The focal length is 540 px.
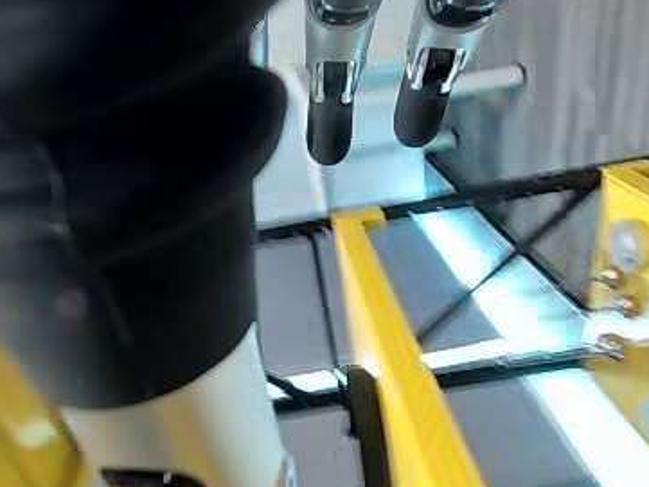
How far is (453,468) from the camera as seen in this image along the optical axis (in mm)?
583

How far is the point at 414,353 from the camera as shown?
735mm

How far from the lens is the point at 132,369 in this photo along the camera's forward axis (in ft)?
0.22

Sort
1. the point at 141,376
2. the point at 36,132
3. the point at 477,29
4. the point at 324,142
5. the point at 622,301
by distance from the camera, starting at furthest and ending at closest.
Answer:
the point at 622,301
the point at 324,142
the point at 477,29
the point at 141,376
the point at 36,132

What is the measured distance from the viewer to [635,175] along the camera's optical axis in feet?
3.17

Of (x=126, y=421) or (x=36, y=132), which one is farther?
(x=126, y=421)

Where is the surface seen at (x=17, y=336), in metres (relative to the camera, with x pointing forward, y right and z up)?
(0.062, -0.036, -0.011)

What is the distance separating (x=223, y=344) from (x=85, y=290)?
2.3cm

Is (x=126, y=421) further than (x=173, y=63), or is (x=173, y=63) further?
(x=126, y=421)

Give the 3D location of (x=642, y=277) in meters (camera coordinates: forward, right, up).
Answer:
(0.888, 0.496, -0.053)

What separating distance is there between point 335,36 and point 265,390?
10.2 cm

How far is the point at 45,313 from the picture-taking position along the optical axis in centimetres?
6.0

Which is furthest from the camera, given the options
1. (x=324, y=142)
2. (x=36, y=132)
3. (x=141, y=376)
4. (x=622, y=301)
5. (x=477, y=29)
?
(x=622, y=301)

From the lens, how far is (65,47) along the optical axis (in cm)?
4.3

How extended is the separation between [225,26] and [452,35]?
0.13m

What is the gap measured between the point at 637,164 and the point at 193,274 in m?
1.12

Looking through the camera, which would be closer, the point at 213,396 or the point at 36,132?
the point at 36,132

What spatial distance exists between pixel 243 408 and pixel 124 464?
1.9 cm

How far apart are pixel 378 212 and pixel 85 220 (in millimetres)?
1045

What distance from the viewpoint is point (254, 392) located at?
0.291 feet

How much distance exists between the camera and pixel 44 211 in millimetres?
52

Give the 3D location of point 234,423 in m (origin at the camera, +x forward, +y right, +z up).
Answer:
(0.086, -0.014, -0.028)

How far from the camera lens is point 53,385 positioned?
2.69 inches
